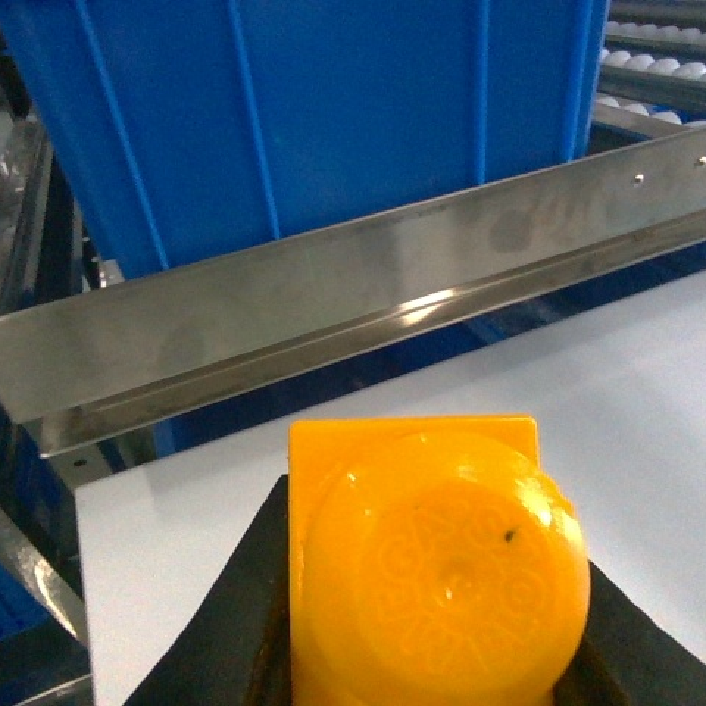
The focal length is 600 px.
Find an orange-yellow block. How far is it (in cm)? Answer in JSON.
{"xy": [434, 567], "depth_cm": 6.3}
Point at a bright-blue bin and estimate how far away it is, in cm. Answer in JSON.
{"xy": [294, 105], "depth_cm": 30.7}
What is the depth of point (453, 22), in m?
0.313
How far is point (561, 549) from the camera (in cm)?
6.2
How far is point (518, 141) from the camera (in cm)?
36.9
